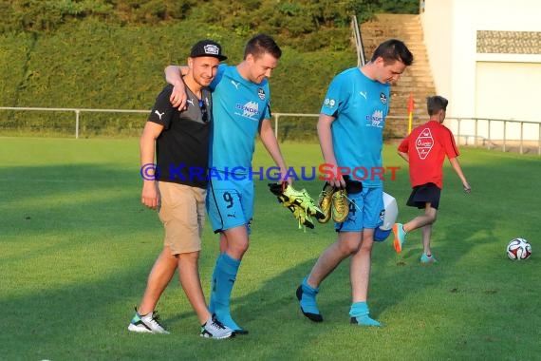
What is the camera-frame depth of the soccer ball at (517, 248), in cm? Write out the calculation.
Edge pixels: (506, 248), (531, 248)
Actual size across the view: about 25.4 cm
Size in the image = 531 - 506 = 25 px
Focal length: about 2000 px
Depth = focal length * actual size / size in the image = 2000 * 25.4 / 25 = 2032.0 cm
